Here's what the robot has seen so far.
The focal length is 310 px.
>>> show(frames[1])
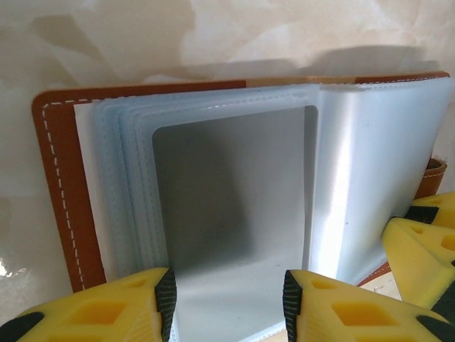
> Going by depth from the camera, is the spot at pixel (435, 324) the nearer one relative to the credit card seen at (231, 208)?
yes
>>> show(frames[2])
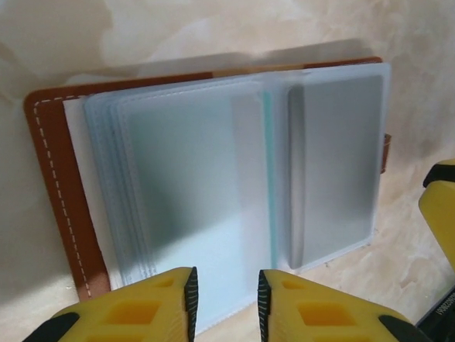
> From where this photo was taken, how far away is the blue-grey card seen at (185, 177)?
~99 millimetres
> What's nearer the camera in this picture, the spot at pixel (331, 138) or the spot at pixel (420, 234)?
the spot at pixel (331, 138)
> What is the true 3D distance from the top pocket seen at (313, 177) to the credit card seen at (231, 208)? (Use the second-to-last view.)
~33 millimetres
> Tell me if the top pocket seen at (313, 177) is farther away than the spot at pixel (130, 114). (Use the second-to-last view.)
yes
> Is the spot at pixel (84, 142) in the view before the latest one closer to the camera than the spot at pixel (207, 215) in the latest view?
yes
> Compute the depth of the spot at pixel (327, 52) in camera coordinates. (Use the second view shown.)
~142 millimetres
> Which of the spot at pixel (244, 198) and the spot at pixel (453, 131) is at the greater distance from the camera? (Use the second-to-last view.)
the spot at pixel (453, 131)
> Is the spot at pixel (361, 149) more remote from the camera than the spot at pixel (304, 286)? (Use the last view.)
yes
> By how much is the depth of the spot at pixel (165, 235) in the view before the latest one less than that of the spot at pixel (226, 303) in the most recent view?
36 millimetres
